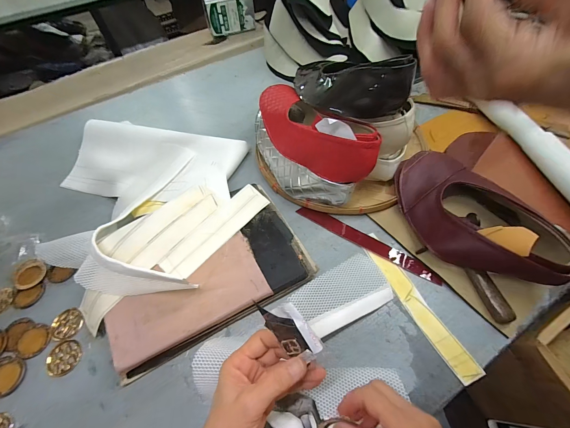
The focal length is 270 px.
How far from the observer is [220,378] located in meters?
0.269

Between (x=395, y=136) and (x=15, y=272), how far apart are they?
66.8cm

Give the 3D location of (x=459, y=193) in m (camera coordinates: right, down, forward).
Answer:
(0.345, -0.041, 0.526)

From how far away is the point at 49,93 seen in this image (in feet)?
3.829

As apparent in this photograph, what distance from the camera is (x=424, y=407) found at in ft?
1.102

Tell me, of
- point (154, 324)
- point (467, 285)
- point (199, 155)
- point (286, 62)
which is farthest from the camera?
point (286, 62)

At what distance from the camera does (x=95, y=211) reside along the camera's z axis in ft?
1.681

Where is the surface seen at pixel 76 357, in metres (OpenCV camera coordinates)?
(-0.301, 0.207, 0.384)

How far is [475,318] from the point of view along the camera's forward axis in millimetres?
387

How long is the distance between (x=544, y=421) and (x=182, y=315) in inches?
20.60

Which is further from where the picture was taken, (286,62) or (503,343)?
(286,62)

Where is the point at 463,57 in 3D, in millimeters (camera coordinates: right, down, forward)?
(113, -99, 169)

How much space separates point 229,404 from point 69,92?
1.484m

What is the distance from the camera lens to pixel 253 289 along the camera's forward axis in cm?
38.9

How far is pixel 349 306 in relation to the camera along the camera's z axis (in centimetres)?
38.0

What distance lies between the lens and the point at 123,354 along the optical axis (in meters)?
0.347

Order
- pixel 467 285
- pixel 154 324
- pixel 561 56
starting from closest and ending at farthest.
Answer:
1. pixel 561 56
2. pixel 154 324
3. pixel 467 285

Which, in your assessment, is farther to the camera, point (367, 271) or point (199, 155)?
point (199, 155)

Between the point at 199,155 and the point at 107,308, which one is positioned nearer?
the point at 107,308

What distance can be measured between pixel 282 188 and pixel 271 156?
8.1 centimetres

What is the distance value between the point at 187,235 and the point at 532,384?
54.4 centimetres

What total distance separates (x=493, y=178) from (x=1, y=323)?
2.897 ft

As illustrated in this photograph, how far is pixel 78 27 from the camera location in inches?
72.68
